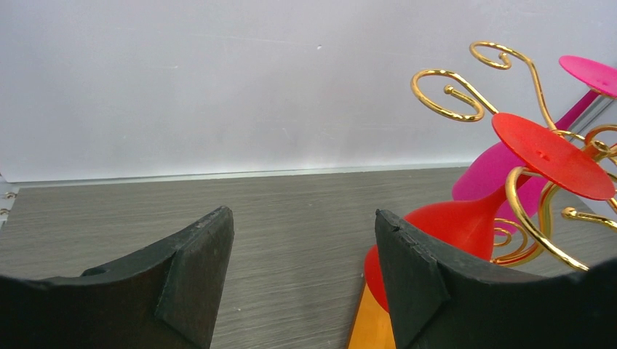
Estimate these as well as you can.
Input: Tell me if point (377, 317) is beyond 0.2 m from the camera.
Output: Yes.
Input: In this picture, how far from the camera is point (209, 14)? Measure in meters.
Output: Point (209, 14) sits about 0.374 m away.
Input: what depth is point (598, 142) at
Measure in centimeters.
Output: 19.8 cm from the camera.
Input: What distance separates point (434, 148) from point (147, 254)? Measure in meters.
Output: Roughly 0.690 m.
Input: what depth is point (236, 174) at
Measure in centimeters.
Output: It's about 55.9 cm away.
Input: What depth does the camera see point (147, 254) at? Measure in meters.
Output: 0.088 m, roughly.
